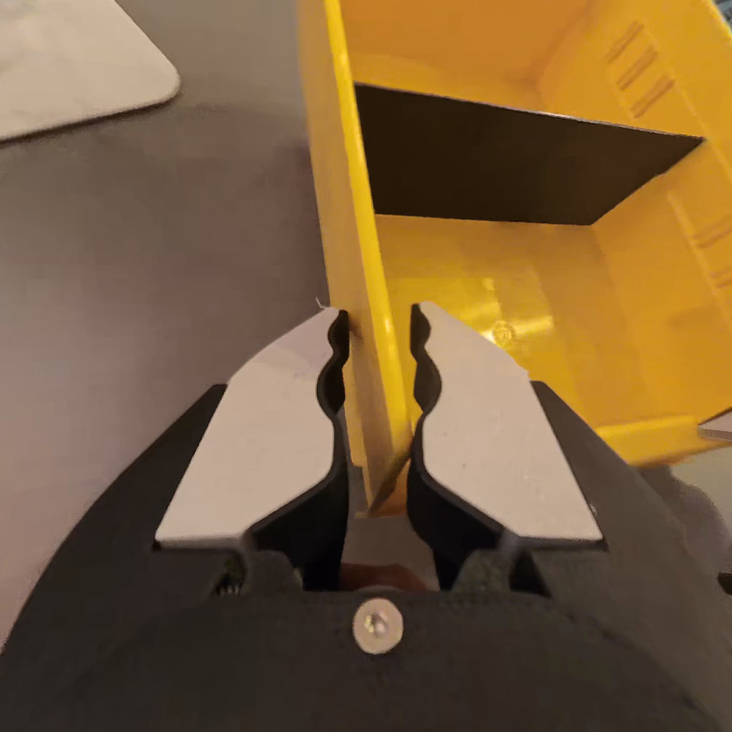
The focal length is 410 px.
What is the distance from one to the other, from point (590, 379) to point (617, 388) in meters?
0.019

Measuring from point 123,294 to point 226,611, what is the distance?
190mm

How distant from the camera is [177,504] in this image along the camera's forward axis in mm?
70

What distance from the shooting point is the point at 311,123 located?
186 mm

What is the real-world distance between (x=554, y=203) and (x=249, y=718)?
0.841 feet

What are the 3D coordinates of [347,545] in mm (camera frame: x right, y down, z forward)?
(-7, 76, 182)

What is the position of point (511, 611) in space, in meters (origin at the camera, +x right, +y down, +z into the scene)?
(0.018, 0.030, 0.051)

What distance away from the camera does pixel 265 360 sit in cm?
10.1

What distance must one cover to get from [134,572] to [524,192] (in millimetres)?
232

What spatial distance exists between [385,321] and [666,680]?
0.083m

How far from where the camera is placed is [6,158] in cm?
21.4

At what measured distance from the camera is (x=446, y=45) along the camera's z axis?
25.2 cm

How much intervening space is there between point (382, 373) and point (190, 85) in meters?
0.277

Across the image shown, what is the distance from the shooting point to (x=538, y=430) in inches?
3.15

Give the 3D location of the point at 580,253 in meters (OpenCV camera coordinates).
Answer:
(0.136, -0.072, 0.246)

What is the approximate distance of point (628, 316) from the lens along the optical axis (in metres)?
0.238

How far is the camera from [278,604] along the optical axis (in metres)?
0.053

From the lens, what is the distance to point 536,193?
8.51 inches
